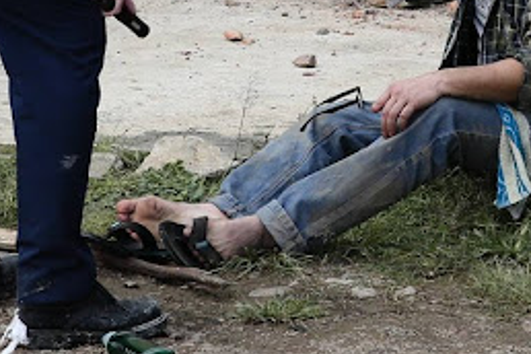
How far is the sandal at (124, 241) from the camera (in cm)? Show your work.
Opposite edges: (84, 238), (168, 254)
Real size ≈ 19.3 cm
Apparent size = √((168 − 84)² + (254 − 238)²) = 86 px
Focal length ≈ 1910 px
Distance from the camera = focal length × real size ÷ apparent size = 1910 × 19.3 ÷ 86 = 428.6 cm
